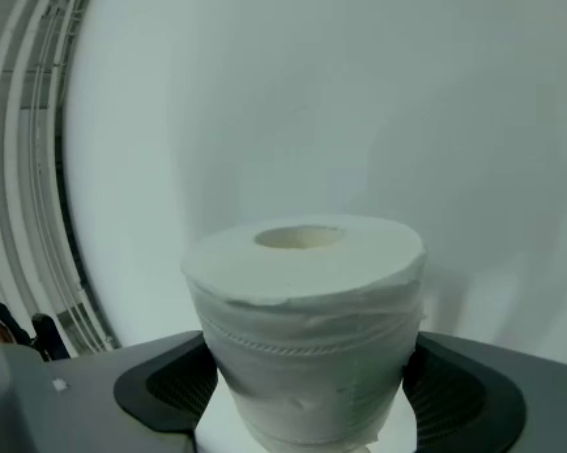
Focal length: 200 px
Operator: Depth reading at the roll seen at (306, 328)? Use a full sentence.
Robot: The roll seen at (306, 328) has a depth from the camera of 5.6 cm.
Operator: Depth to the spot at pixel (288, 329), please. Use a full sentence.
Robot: Seen from the camera, the spot at pixel (288, 329) lies at a depth of 5.7 cm.
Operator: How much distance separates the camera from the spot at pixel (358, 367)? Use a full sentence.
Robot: Measured from the camera, the spot at pixel (358, 367) is 5.9 cm away.
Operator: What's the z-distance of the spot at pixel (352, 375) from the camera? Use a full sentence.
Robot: The distance between the lens and the spot at pixel (352, 375) is 6.0 cm.
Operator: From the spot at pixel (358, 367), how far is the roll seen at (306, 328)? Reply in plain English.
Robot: Straight-line distance, the spot at pixel (358, 367) to the roll seen at (306, 328): 2.9 cm.
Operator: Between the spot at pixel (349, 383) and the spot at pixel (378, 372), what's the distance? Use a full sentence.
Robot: The 3D distance between the spot at pixel (349, 383) and the spot at pixel (378, 372) comes to 1.4 cm.
